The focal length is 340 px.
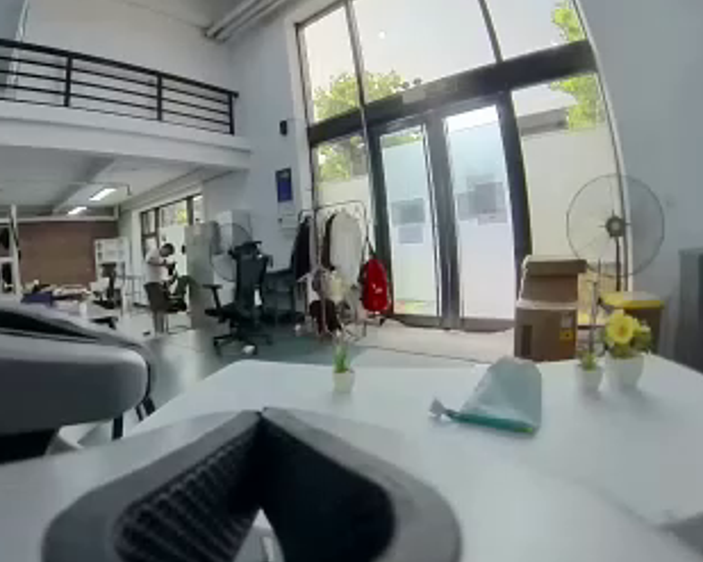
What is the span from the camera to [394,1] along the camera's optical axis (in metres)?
3.526

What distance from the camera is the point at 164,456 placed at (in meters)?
0.071

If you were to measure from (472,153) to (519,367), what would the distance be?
339.6 cm

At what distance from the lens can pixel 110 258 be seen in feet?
15.099

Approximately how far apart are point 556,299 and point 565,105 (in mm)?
1834

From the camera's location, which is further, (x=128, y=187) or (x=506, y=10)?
(x=128, y=187)

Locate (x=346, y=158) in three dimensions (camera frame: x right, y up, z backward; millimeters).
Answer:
(-19, 1572, -4278)

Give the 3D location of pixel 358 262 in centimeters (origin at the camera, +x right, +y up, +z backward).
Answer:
(8.1, 20.3, -391.6)

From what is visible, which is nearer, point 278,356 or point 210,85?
point 278,356

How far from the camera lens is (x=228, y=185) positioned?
16.490ft

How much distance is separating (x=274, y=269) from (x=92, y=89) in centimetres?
334.9

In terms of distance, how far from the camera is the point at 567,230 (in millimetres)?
2871

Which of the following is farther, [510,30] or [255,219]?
[255,219]

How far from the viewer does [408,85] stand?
3.693 m

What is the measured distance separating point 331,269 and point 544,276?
215.9cm

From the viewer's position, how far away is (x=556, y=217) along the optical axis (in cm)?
322.4

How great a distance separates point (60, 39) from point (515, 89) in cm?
512.4

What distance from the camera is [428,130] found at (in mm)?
3728

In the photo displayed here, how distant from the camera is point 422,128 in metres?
3.780

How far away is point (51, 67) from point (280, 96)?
2.987m

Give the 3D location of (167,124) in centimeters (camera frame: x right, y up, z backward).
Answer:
(-227.8, 199.7, -361.8)

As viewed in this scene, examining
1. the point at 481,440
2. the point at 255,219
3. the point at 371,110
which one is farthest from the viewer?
the point at 255,219

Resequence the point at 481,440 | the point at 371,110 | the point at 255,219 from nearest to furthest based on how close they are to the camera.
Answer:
the point at 481,440 < the point at 371,110 < the point at 255,219
